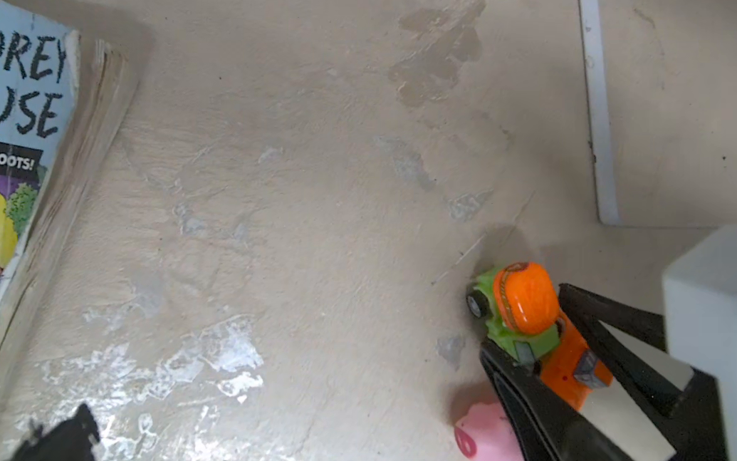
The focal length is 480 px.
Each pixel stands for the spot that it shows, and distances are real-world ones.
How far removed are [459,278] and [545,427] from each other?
88mm

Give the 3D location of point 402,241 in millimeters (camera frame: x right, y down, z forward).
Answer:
(16, 4, 253)

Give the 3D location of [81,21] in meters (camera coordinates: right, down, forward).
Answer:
(-0.133, -0.090, 0.203)

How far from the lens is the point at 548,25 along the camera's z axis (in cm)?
27.7

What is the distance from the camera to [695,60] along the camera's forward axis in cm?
30.8

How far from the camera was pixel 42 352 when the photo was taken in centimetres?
20.4

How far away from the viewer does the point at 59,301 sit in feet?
0.675

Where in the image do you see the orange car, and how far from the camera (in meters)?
[572, 369], 0.258 meters

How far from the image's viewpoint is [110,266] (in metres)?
0.211

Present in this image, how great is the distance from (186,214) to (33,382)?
0.304ft

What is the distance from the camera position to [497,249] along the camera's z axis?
0.269 meters

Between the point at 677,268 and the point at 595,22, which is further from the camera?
the point at 595,22

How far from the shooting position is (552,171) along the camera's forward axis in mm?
279

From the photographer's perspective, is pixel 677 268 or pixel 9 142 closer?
pixel 677 268

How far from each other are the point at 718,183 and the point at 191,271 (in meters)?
0.316

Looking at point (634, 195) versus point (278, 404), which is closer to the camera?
point (278, 404)

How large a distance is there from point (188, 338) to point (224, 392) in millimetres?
29

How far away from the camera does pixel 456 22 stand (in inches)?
10.22
